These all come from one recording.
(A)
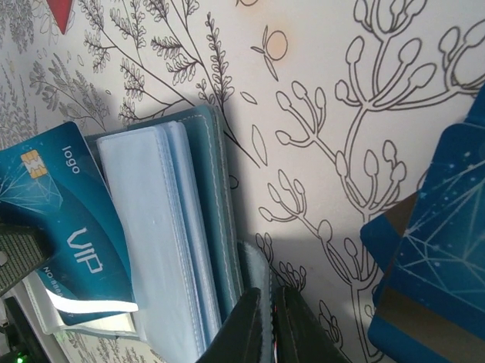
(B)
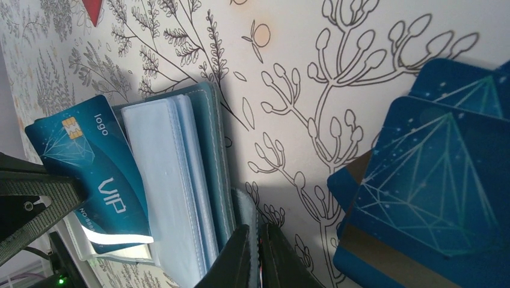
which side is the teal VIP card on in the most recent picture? left
